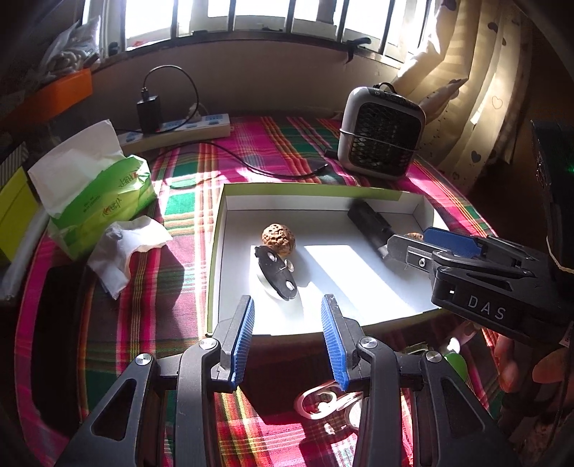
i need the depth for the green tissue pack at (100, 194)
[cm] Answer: 17.2cm.
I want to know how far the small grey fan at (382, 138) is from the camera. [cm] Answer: 25.7cm.
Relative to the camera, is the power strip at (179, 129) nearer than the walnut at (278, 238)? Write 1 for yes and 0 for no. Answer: 0
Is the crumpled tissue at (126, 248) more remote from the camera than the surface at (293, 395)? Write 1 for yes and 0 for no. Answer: 1
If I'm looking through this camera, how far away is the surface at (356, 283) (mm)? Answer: 186mm.
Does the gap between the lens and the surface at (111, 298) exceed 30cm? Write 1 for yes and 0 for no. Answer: 0
